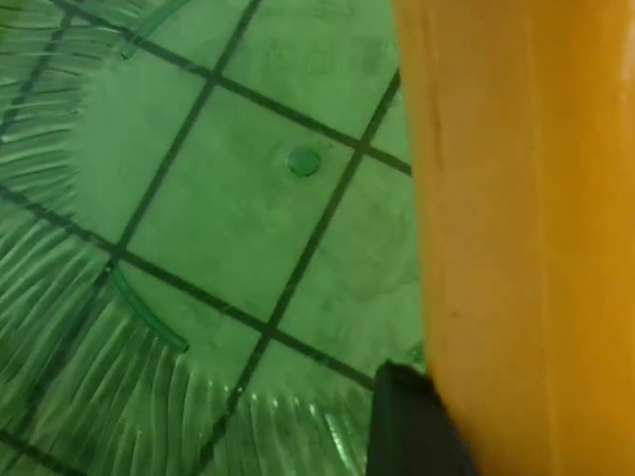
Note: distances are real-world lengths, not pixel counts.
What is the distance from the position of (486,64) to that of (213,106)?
12.2 cm

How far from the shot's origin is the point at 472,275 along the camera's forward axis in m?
0.098

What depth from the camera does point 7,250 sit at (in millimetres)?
200

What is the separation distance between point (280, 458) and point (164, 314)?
0.042 meters

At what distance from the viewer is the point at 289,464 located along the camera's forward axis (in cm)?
19.1

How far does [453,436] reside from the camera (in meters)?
0.098

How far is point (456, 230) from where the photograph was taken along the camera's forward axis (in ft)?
0.323

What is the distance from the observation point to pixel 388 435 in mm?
97

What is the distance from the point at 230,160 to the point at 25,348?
0.217 ft

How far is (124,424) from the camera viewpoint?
19.1 cm

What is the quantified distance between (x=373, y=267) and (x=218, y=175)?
1.68 inches

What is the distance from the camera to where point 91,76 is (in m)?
0.212

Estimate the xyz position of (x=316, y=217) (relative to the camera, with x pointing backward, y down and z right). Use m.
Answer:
(-0.199, -0.005, 0.000)

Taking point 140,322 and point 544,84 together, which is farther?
point 140,322

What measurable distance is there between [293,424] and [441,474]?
0.107 meters

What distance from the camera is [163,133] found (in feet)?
0.673

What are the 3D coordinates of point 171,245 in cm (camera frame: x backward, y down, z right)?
(-20.1, 0.2, -3.5)

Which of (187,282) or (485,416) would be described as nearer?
(485,416)

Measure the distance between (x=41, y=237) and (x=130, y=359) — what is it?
0.038 metres

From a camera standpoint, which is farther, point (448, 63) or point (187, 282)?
point (187, 282)

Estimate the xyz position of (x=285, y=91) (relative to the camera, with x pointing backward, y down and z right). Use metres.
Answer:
(-0.206, -0.036, -0.008)
